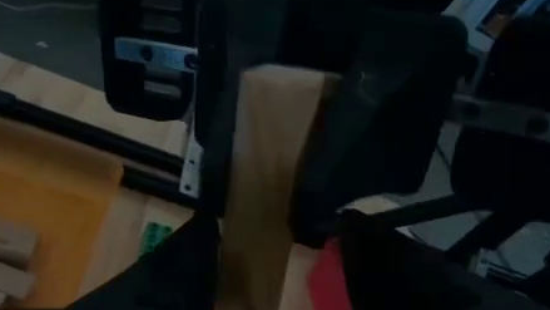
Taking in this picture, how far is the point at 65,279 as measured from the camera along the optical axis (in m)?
0.391

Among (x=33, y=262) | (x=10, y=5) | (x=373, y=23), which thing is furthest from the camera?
(x=10, y=5)

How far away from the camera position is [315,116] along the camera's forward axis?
8.6 centimetres

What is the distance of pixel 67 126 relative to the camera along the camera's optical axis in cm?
51.1

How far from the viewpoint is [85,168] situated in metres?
0.470

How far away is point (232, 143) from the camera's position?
8.7cm

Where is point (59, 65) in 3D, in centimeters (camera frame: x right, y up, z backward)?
(-108.8, 45.0, -197.3)

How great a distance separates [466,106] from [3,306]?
1.284ft

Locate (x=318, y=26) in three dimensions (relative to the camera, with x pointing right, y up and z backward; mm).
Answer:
(14, 42, -134)

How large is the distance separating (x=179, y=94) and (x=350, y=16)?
0.078 m

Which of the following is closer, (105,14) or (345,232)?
(345,232)

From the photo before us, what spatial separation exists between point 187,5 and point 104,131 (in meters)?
0.435

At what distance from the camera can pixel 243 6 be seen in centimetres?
12.7

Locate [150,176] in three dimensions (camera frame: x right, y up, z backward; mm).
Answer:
(-166, -28, -531)

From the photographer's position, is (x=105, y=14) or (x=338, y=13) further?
(x=105, y=14)

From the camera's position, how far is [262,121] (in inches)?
3.31

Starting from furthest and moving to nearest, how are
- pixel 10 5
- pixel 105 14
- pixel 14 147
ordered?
pixel 10 5 > pixel 14 147 > pixel 105 14

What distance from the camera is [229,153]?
8.6 centimetres

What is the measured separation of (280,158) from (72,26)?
8.549 ft

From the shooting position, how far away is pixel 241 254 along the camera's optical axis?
9.0cm

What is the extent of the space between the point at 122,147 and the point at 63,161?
8.7 cm

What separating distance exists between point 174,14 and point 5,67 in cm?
54.8

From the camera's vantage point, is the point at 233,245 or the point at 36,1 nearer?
the point at 233,245
